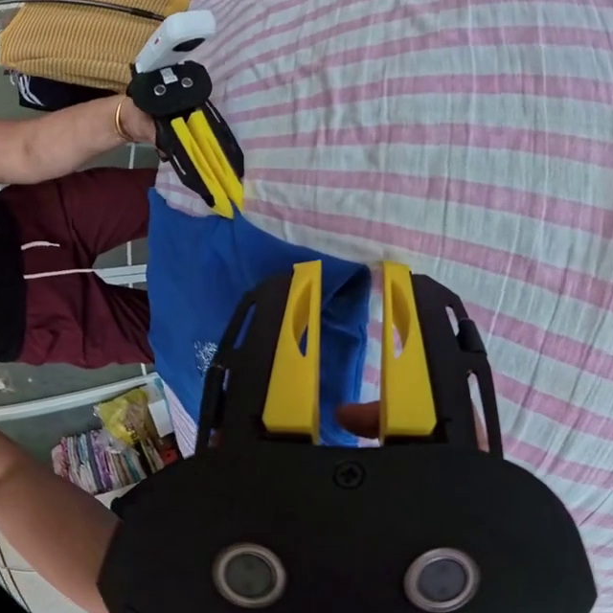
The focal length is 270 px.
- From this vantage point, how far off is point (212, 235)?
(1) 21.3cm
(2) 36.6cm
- (2) 36.6cm
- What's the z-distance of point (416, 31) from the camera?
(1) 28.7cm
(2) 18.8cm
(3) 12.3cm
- (3) 12.3cm
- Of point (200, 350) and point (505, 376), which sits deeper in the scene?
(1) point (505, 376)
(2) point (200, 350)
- (2) point (200, 350)
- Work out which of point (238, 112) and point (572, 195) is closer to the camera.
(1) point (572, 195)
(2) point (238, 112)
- (1) point (572, 195)
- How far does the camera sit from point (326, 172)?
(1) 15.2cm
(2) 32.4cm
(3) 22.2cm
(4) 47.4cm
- (3) 22.2cm
